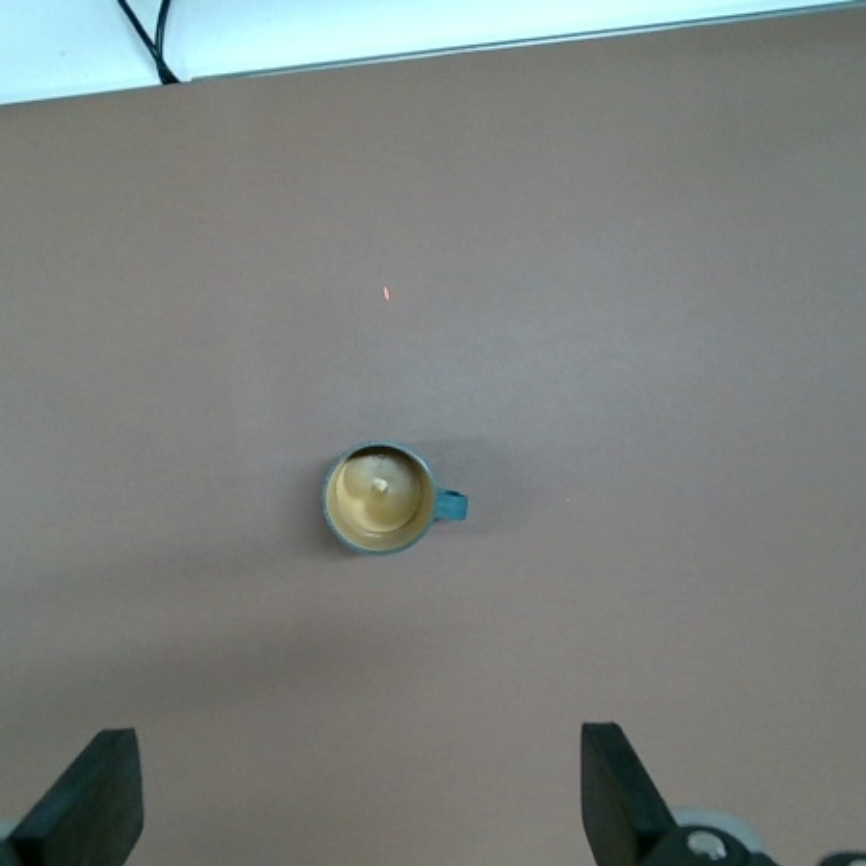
[request] If I'm looking through this camera, how far away is the cup?
[reply] 62.3 centimeters
[request] Can you tell whether the cup is broader than 20 centimeters?
[reply] nope
[request] Checking: how far is the handle from my camera right now?
[reply] 61.3 centimeters
[request] how far the handle at <451, 503> from the cup at <381, 501>
[reply] 5.8 centimeters
